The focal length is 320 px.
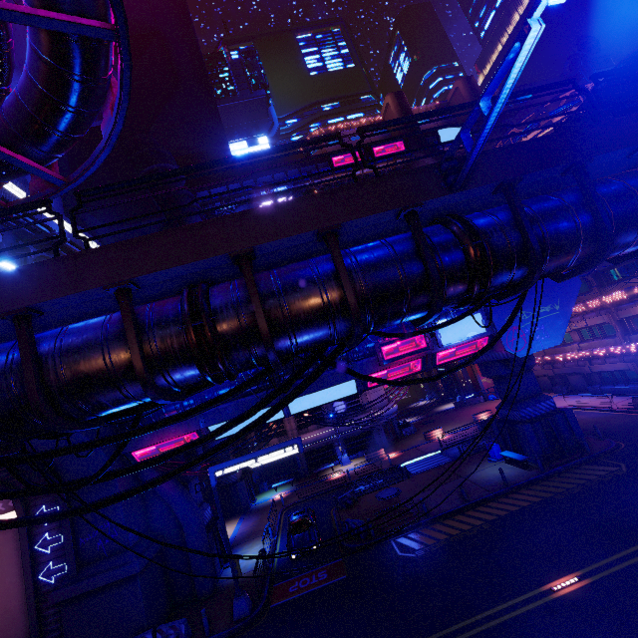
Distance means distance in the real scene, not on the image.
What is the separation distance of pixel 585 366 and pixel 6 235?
5030 cm

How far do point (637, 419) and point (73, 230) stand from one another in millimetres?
35758

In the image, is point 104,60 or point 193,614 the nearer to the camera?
point 104,60

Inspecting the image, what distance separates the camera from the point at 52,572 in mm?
16734

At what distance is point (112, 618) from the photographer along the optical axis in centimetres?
1614

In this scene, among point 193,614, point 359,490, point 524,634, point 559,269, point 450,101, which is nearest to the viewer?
point 559,269

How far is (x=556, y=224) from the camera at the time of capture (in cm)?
595

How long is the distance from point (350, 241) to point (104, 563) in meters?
21.5

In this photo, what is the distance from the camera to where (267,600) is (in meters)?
17.0

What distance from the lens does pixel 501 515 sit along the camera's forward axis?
17.8 meters

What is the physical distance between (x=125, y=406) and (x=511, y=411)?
85.8 ft

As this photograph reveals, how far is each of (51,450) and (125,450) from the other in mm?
15160

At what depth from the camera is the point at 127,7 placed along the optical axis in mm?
45188

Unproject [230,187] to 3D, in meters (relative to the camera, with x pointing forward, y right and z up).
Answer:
(55.78, -15.43, 22.92)

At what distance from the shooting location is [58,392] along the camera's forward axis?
194 inches

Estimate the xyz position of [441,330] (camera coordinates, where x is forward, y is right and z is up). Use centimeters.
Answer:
(2102, 805, -76)

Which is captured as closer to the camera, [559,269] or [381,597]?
[559,269]

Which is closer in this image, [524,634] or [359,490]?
[524,634]

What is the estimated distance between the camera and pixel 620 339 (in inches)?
1155

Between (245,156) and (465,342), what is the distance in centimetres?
1969

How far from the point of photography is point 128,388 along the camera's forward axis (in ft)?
17.0

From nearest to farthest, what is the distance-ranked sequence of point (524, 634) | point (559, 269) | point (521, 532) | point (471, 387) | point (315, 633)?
point (559, 269)
point (524, 634)
point (315, 633)
point (521, 532)
point (471, 387)

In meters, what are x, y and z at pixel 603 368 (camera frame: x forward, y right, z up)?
(32.03, 28.58, -4.95)
